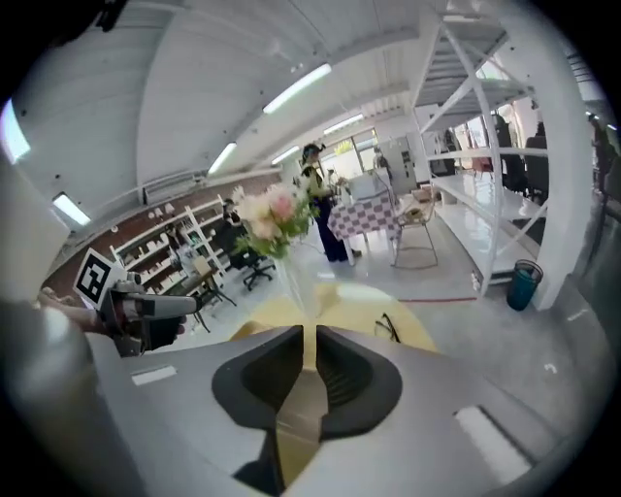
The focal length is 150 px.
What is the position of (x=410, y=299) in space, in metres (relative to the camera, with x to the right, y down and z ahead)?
(0.852, 0.392, 1.062)

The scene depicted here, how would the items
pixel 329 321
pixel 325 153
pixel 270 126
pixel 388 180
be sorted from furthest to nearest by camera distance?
pixel 325 153 → pixel 270 126 → pixel 388 180 → pixel 329 321

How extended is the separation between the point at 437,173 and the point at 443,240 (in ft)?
12.808

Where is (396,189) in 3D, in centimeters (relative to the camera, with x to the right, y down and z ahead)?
(279.3, -204.9, 411.5)

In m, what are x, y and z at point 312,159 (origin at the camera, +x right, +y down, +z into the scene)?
(0.035, -1.129, 1.590)

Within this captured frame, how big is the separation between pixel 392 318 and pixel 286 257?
0.918 feet

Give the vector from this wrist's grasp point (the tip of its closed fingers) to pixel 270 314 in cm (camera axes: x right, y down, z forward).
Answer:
(-13.2, 16.3, 37.1)

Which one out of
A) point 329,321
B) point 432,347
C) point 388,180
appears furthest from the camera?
point 388,180

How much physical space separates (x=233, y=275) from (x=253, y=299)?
157.4cm

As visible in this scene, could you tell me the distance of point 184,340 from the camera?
167.0 centimetres

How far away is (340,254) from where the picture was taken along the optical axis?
79.70 inches

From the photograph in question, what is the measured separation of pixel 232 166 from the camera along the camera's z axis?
3957 mm

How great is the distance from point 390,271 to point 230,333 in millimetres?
2014

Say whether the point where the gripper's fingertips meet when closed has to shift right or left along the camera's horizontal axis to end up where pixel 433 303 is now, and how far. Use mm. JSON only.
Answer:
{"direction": "right", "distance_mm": 983}

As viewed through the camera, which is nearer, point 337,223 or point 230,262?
point 337,223

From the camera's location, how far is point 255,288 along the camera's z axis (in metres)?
2.271

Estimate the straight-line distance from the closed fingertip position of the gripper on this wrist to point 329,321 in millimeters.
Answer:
295

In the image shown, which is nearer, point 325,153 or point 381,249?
point 381,249

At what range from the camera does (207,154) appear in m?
2.620

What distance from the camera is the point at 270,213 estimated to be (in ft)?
0.754

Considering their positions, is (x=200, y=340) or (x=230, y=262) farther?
(x=230, y=262)

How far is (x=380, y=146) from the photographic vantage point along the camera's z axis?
3635 mm

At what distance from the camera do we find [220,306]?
2.171 meters

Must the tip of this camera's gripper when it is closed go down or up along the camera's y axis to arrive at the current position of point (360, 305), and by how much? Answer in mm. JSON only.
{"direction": "down", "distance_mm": 89}

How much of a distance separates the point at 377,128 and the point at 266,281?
16.970 ft

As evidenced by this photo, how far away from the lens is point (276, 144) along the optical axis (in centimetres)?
380.3

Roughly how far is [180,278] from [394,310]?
13.365 ft
